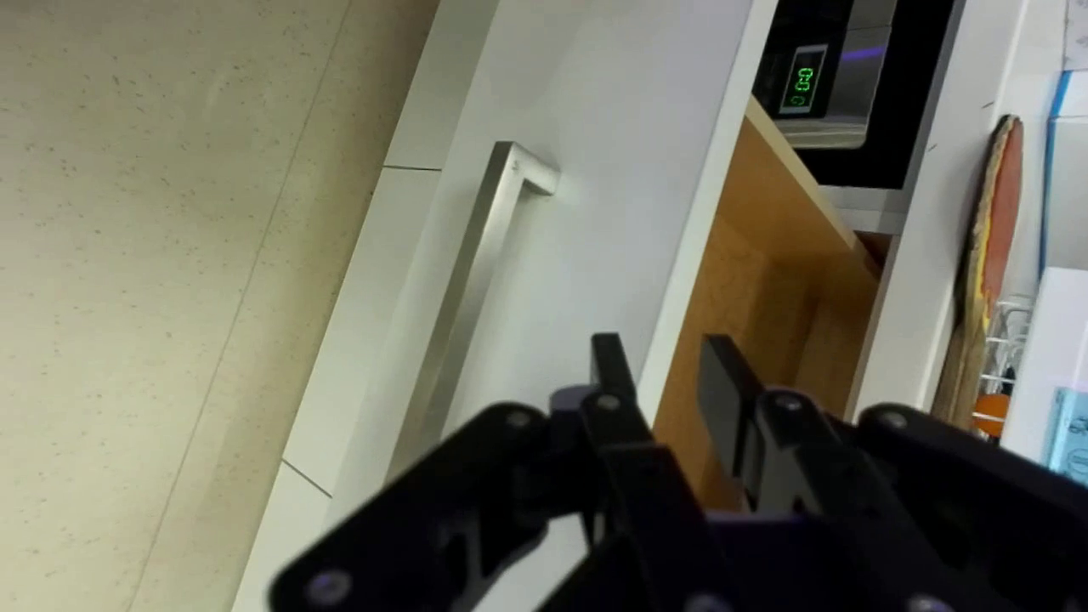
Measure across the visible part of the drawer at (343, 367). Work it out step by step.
Physical size ≈ 47.3 cm
Endpoints: (306, 475), (412, 170)
Size in the image = √((412 − 306)² + (475 − 170)²) = 323 px
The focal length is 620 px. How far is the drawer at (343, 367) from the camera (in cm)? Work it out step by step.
Distance = focal length × physical size ÷ size in the image = 620 × 47.3 ÷ 323 = 90.8 cm
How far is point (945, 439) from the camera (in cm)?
11.3
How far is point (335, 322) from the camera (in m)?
0.950
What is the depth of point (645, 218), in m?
0.250
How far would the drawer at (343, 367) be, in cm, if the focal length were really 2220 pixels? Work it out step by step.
Distance = focal length × physical size ÷ size in the image = 2220 × 47.3 ÷ 323 = 325.1 cm
